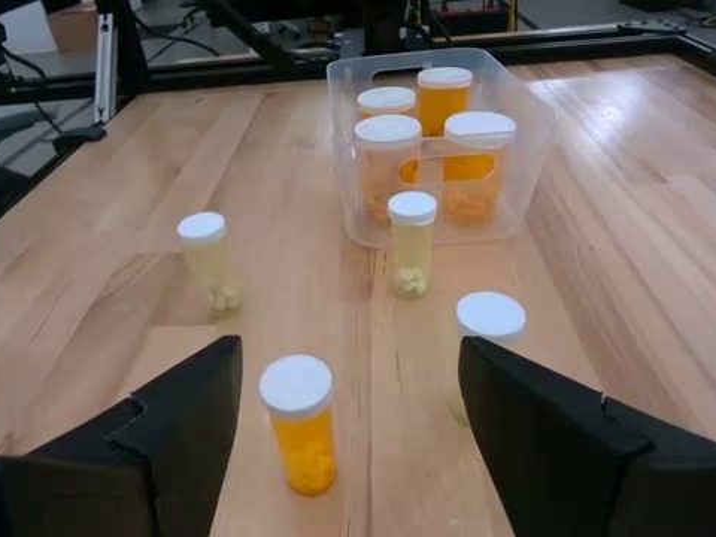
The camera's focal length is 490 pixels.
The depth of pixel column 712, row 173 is 402 mm.
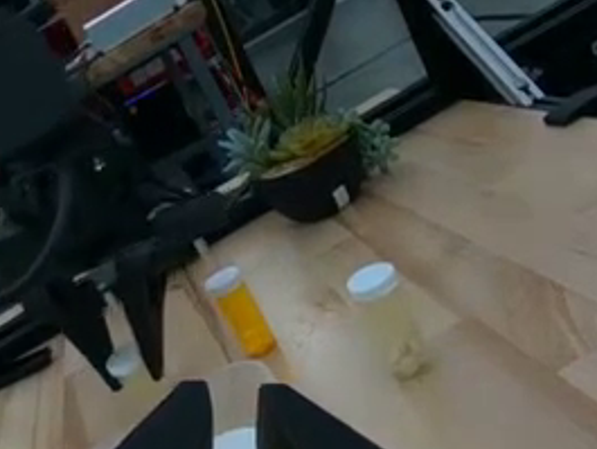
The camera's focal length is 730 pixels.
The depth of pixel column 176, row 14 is 2367 mm.
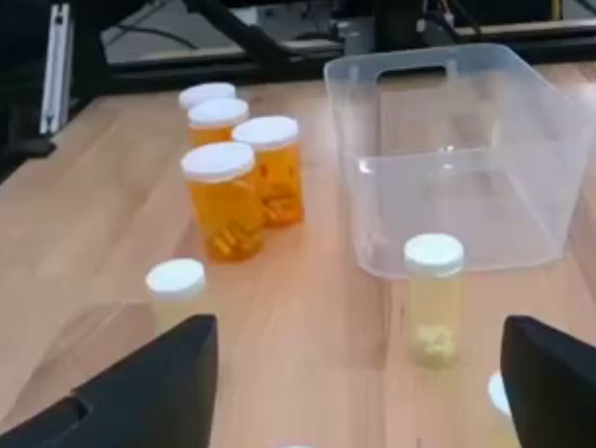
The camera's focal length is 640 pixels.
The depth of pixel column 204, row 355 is 92 mm.
